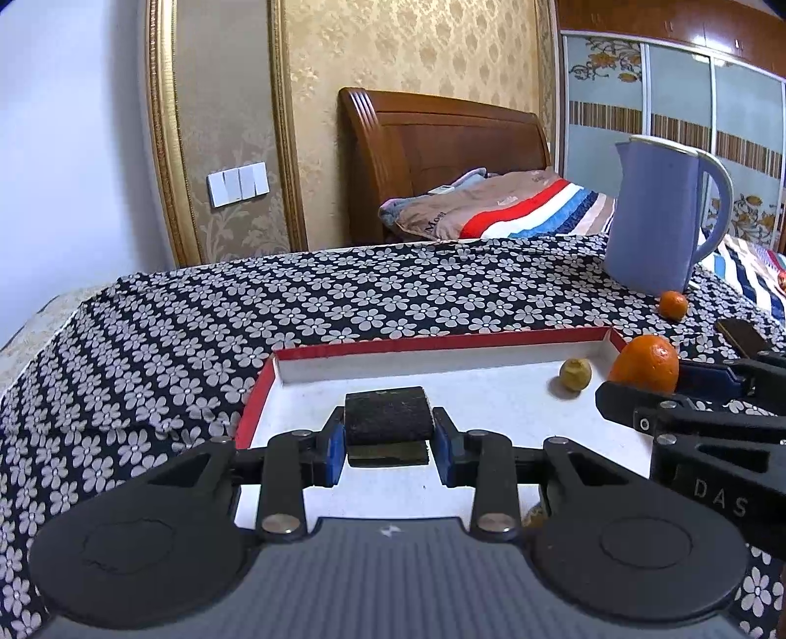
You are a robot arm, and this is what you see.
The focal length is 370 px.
- i need the depth for the dark block at (394, 416)
- Roughly 13.4 cm from the viewpoint.
- What is the length of the dark block at (394, 416) at its widest or tallest, whichever is longer?
- It measures roughly 3.2 cm.
- what depth is the small yellow-green fruit at
- Depth: 27.8 cm.
- So how far is the dark block at (394, 416) from the small yellow-green fruit at (574, 373)?
- Straight line: 21.0 cm.
